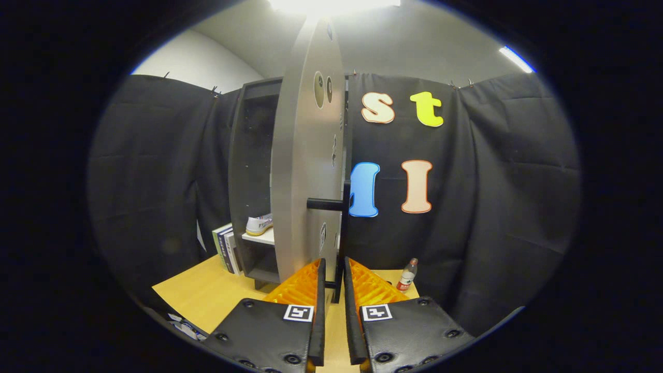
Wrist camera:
How far back from the lens is the spot at pixel <284, 297>?
[A] 4 centimeters [B] 9 centimeters

B

Less than 31 centimeters from the camera: is that where the spot at pixel <441, 170> is?
[A] No [B] Yes

A

Say how far the spot at pixel <441, 170> is from the spot at pixel <452, 203>.
[A] 6 centimeters [B] 3 centimeters [C] 11 centimeters [D] 21 centimeters

D

What distance separates the spot at pixel <452, 203> from the camera?
[A] 73 centimeters [B] 151 centimeters [C] 35 centimeters [D] 316 centimeters

A

distance camera the spot at pixel <413, 87>
[A] 34 centimeters [B] 70 centimeters

B

What's the distance between the spot at pixel <284, 297> and the spot at pixel <413, 87>?
[A] 108 centimeters [B] 25 centimeters [C] 12 centimeters [D] 51 centimeters

A

